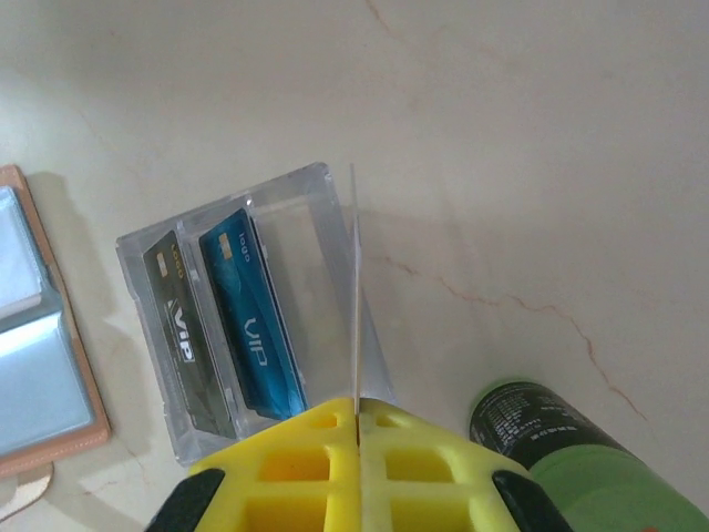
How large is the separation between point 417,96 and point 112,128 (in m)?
0.164

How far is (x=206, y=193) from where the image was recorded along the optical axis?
229 millimetres

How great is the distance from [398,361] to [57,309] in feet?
0.601

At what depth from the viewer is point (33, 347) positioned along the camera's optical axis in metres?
0.228

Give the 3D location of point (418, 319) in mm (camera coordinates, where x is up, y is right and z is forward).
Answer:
(-27, 33, 220)

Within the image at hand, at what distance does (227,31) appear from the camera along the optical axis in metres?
0.228

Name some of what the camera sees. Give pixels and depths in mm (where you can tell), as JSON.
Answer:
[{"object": "dark credit card", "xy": [183, 334]}, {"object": "thin pale credit card", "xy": [355, 288], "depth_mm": 222}, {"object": "transparent box", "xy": [278, 204]}]

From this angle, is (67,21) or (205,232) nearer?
(205,232)

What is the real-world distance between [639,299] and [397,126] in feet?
0.482

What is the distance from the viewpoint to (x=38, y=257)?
0.230m

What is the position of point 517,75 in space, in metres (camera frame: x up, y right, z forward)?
(0.095, 0.082, 0.215)

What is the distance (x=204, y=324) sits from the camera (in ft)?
0.636

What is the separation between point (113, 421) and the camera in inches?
9.25

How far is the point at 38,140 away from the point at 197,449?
0.625 ft

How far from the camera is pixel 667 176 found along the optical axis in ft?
0.687

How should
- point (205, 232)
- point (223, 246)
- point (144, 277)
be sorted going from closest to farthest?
point (223, 246) < point (205, 232) < point (144, 277)

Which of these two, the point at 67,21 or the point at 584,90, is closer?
the point at 584,90

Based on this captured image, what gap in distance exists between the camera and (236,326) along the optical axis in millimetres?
189
